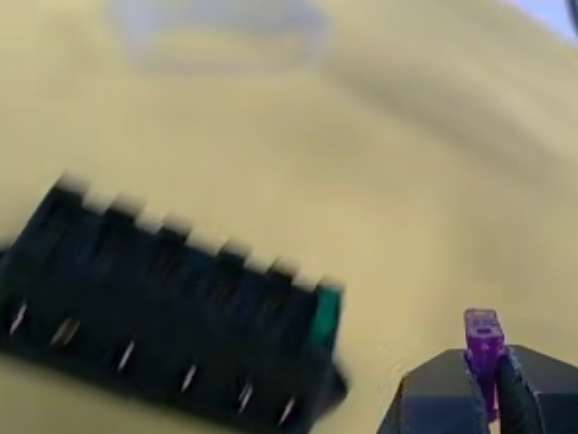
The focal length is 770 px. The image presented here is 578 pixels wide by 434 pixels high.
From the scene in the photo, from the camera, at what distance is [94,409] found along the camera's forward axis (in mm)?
213

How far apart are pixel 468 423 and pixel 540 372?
15 mm

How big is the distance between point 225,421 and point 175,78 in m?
0.170

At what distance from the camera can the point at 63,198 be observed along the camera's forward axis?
0.739 ft

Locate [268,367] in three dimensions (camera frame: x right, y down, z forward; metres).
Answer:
(-0.006, 0.041, 0.210)

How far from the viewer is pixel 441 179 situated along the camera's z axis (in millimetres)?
358

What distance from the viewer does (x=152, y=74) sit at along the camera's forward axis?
0.335 metres

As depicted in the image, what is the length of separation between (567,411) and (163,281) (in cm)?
15.5

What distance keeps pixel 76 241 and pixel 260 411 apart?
2.64 inches

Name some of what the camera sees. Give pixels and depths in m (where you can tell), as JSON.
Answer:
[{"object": "green fuse", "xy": [324, 310], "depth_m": 0.220}, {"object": "purple fuse", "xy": [481, 338], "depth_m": 0.095}, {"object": "clear cover", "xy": [218, 18]}]

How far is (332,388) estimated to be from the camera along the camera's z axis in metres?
0.228

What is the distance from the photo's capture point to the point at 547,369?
81 millimetres

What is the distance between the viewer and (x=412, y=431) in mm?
70

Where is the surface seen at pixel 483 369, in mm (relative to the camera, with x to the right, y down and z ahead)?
(25, 19, 94)

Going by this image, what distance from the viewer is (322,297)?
0.223 metres
